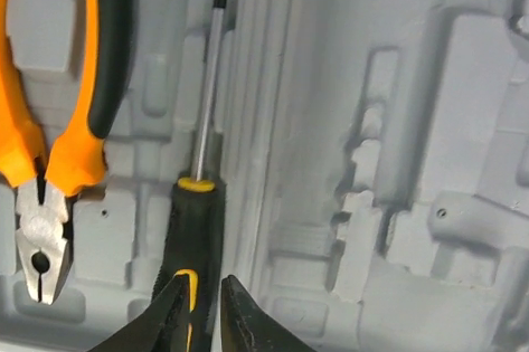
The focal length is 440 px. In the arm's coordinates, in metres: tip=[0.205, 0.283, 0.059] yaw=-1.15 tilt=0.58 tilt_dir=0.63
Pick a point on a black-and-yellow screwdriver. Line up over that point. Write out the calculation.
Black-and-yellow screwdriver: pixel (196, 225)
Spot straight below the gripper: (216, 248)
Error right in the picture ≈ -0.008 m
Error up in the picture ≈ 0.011 m
Picture right, in the arm's axes = (cos(yaw), sin(yaw)) = (cos(-1.15), sin(-1.15)) = (0.408, -0.913)
Picture up, in the arm's axes = (-sin(yaw), cos(yaw)) = (0.913, 0.408)
Move = error right × picture right + error up × picture up = -0.008 × (0.408, -0.913) + 0.011 × (0.913, 0.408) = (0.007, 0.012) m
Target = tip + move = (0.205, 0.283) + (0.007, 0.012) = (0.212, 0.295) m
Length of the move = √(0.007² + 0.012²) = 0.014 m
Already lined up (within 0.02 m)? 0.014 < 0.02, so yes
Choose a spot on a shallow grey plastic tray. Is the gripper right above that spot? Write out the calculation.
Shallow grey plastic tray: pixel (387, 119)
Spot straight below the gripper: (216, 248)
Error right in the picture ≈ 0.067 m
Error up in the picture ≈ 0.052 m
Picture right, in the arm's axes = (cos(yaw), sin(yaw)) = (cos(-1.15), sin(-1.15)) = (0.408, -0.913)
Picture up, in the arm's axes = (-sin(yaw), cos(yaw)) = (0.913, 0.408)
Move = error right × picture right + error up × picture up = 0.067 × (0.408, -0.913) + 0.052 × (0.913, 0.408) = (0.075, -0.040) m
Target = tip + move = (0.205, 0.283) + (0.075, -0.040) = (0.280, 0.243) m
Length of the move = √(0.075² + (-0.040)²) = 0.085 m
Lined up (within 0.02 m)? 0.085 ≥ 0.02, so no
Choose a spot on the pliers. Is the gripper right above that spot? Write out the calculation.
Pliers: pixel (47, 184)
Spot straight below the gripper: (216, 248)
Error right in the picture ≈ -0.070 m
Error up in the picture ≈ 0.026 m
Picture right, in the arm's axes = (cos(yaw), sin(yaw)) = (cos(-1.15), sin(-1.15)) = (0.408, -0.913)
Picture up, in the arm's axes = (-sin(yaw), cos(yaw)) = (0.913, 0.408)
Move = error right × picture right + error up × picture up = -0.070 × (0.408, -0.913) + 0.026 × (0.913, 0.408) = (-0.005, 0.075) m
Target = tip + move = (0.205, 0.283) + (-0.005, 0.075) = (0.200, 0.358) m
Length of the move = √((-0.005)² + 0.075²) = 0.075 m
Lined up (within 0.02 m)? 0.075 ≥ 0.02, so no
